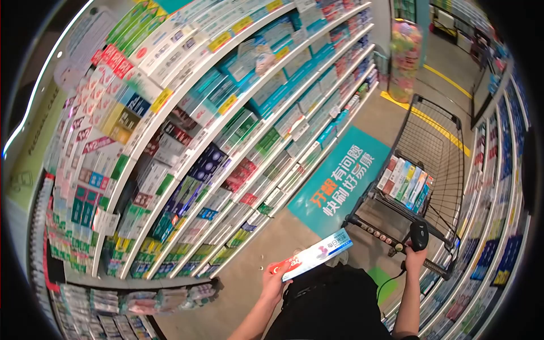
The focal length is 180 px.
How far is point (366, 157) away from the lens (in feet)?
4.68

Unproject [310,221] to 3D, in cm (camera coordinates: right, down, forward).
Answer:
(34.8, 44.6, 146.5)

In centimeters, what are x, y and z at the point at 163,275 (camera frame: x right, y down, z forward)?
(-83.8, 81.4, 97.9)

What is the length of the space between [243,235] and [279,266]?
1.03 meters

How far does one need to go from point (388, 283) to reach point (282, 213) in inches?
42.39

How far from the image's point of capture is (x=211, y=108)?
0.61 metres

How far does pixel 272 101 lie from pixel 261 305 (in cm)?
83.8

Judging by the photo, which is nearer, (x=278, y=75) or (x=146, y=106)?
(x=146, y=106)

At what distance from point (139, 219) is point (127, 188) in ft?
0.62

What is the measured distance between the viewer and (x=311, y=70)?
0.84m

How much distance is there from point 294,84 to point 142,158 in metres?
0.82

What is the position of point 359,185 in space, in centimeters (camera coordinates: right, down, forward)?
(77.4, 12.7, 138.3)

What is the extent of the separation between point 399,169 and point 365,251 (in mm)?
761

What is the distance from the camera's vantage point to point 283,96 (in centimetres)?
83.3

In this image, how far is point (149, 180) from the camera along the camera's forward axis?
22.95 inches

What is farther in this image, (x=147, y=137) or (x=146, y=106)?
(x=147, y=137)

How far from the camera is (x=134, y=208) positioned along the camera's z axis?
0.58m

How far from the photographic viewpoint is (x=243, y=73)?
0.61 metres

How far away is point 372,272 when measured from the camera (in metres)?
1.04

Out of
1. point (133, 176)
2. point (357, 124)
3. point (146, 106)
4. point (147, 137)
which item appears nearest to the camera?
point (146, 106)

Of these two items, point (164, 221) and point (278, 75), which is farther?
point (164, 221)

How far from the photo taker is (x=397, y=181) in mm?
797

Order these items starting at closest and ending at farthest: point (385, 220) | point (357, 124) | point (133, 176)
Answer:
1. point (133, 176)
2. point (385, 220)
3. point (357, 124)
